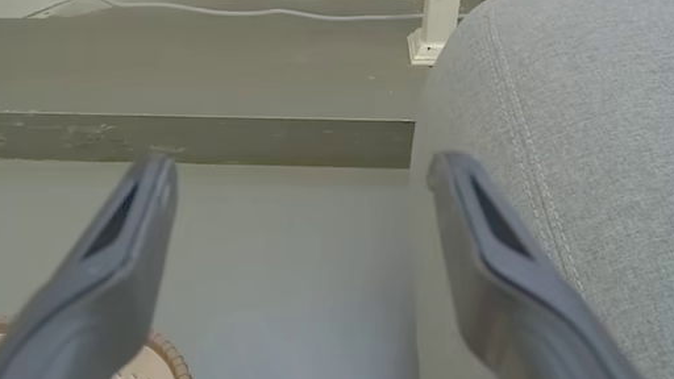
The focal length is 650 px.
**Who's farther from the camera here, the point at [37, 78] or the point at [356, 345]?**
The point at [37, 78] is more distant.

**what depth is the point at [319, 138] at
In millimetres, please.**
Maybe 780 millimeters.

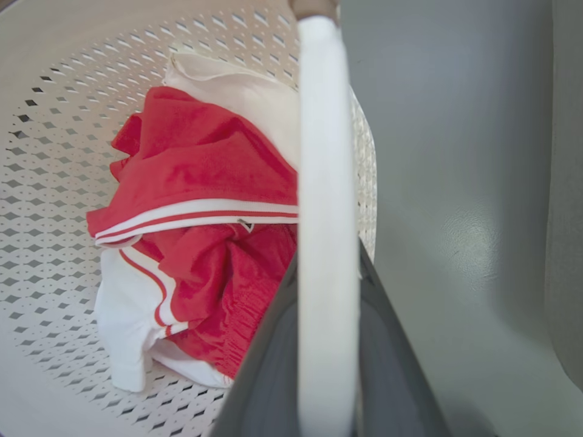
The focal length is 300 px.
**Who's farther from the camera here, the point at [19, 107] or the point at [181, 196]?**
The point at [19, 107] is more distant.

**what depth is the point at [147, 156] at
In millimetres, please.**
Maybe 195 millimeters.

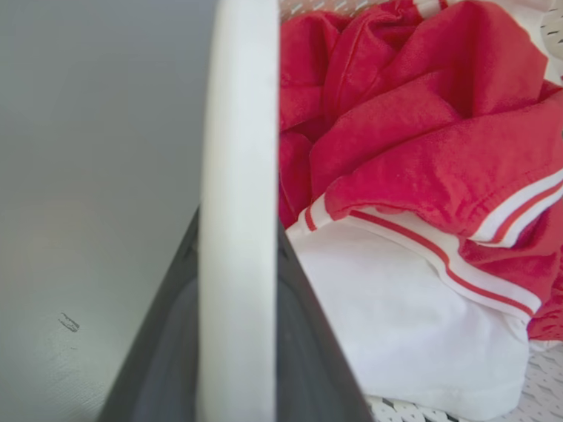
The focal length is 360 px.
**what depth is the point at [352, 11] at
In millimetres, please.**
Maybe 181 millimeters.

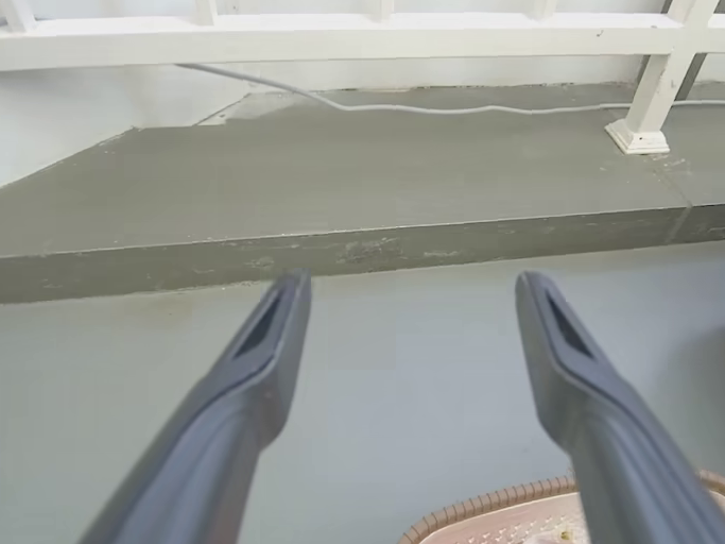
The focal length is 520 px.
**what depth is the point at [596, 440] at
In millimetres, please.**
Maybe 72 millimeters.

